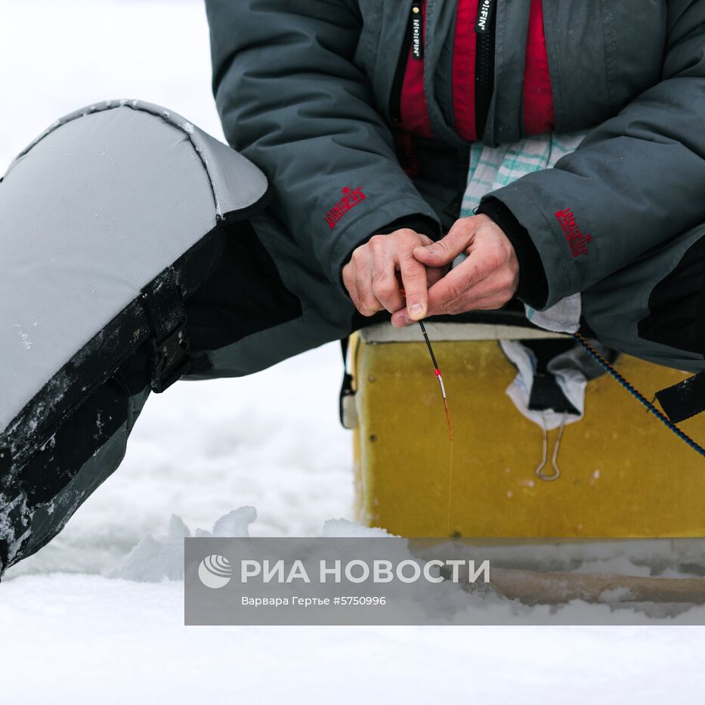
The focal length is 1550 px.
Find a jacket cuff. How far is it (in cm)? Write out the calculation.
Location: (522, 250)
Edges: (490, 197), (544, 305)
Span in the image = √((544 − 490)² + (305 − 197)²) = 121 px
True span ≈ 11.4 cm
Depth = focal length × true span / span in the image = 1550 × 11.4 / 121 = 146.0 cm
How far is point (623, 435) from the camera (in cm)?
171.0
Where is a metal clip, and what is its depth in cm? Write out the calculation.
Location: (554, 452)
Edges: (545, 480), (564, 412)
Span in the image = √((564 − 545)² + (480 − 412)²) = 71 px
True span ≈ 7.8 cm
Depth = focal length × true span / span in the image = 1550 × 7.8 / 71 = 170.3 cm
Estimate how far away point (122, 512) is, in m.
1.966
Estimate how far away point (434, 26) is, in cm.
155.0
